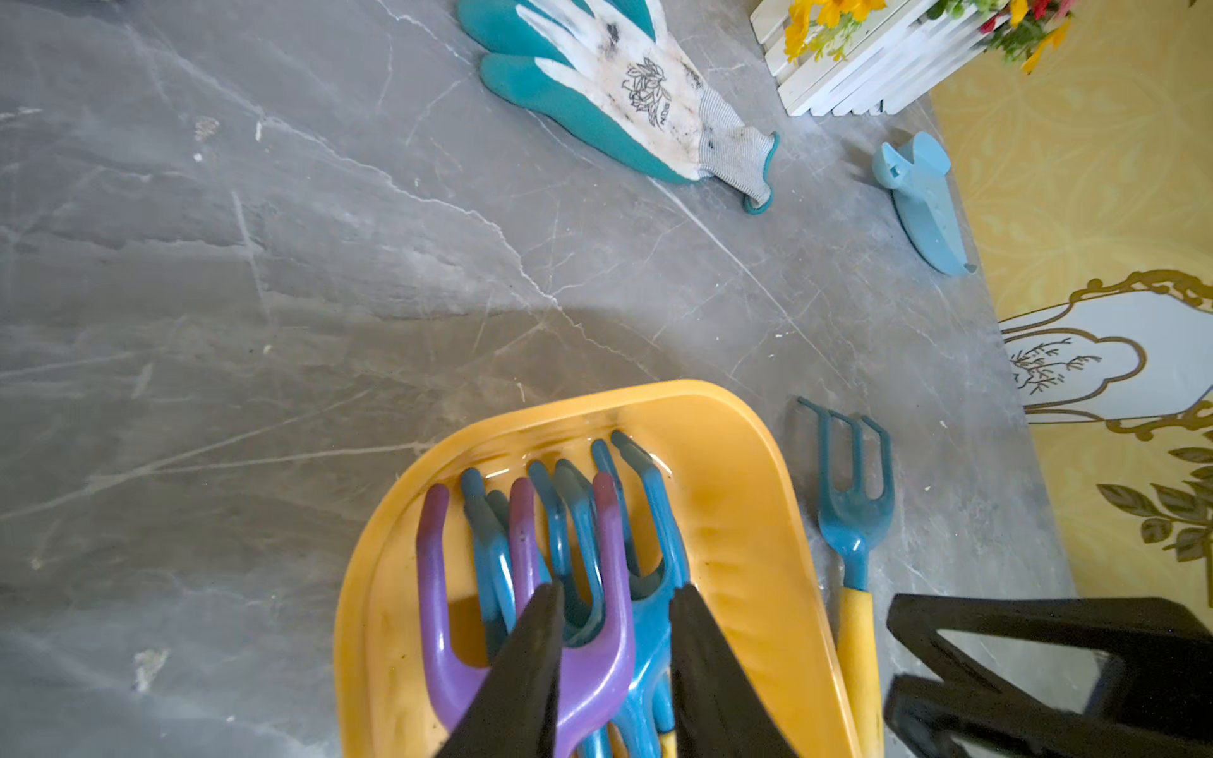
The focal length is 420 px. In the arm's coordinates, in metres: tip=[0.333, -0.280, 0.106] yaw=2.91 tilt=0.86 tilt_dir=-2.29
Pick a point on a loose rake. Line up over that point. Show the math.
Loose rake: at (854, 518)
Going straight down, the gripper lands at: (525, 566)
Offset right in the picture ≈ 0.216 m
Offset up in the picture ≈ 0.007 m
Picture right, in the arm's axes = (cos(yaw), sin(yaw)) = (cos(2.91), sin(2.91)) = (-0.973, 0.230)
Picture up, in the arm's axes = (-sin(yaw), cos(yaw)) = (-0.230, -0.973)
Move = offset right × picture right + offset up × picture up = 0.216 × (-0.973, 0.230) + 0.007 × (-0.230, -0.973) = (-0.212, 0.043) m
New position = tip + move = (0.333, -0.280) + (-0.212, 0.043) = (0.121, -0.237) m
Distance to move = √((-0.212)² + 0.043²) = 0.216 m
Lined up to begin with (within 0.02 m)? 0.216 ≥ 0.02, so no
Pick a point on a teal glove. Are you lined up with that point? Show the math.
Teal glove: at (630, 86)
Going straight down, the gripper lands at: (525, 566)
Offset right in the picture ≈ 0.060 m
Offset up in the picture ≈ 0.245 m
Picture right, in the arm's axes = (cos(yaw), sin(yaw)) = (cos(2.91), sin(2.91)) = (-0.973, 0.230)
Picture up, in the arm's axes = (-sin(yaw), cos(yaw)) = (-0.230, -0.973)
Move = offset right × picture right + offset up × picture up = 0.060 × (-0.973, 0.230) + 0.245 × (-0.230, -0.973) = (-0.115, -0.225) m
New position = tip + move = (0.333, -0.280) + (-0.115, -0.225) = (0.218, -0.505) m
Distance to move = √((-0.115)² + (-0.225)²) = 0.253 m
Lined up (within 0.02 m)? 0.253 ≥ 0.02, so no
